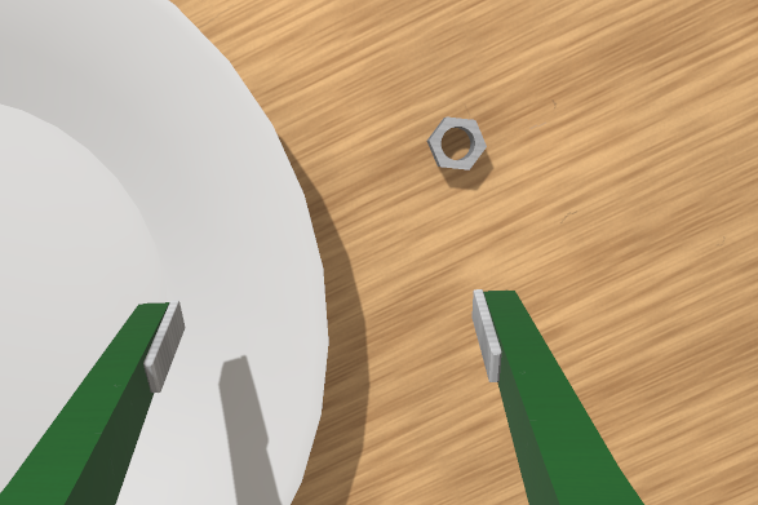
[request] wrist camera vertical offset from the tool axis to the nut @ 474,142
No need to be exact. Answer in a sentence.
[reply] The up/down move of the end effector in its own frame that lines it up with the nut @ 474,142 is 0.02 m up.
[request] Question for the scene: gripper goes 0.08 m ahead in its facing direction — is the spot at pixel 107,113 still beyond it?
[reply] Nope.
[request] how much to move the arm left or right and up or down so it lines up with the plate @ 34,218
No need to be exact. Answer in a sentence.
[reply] The in-plane displacement between the gripper axis and the plate @ 34,218 amounts to 0.08 m left and 0.00 m up.
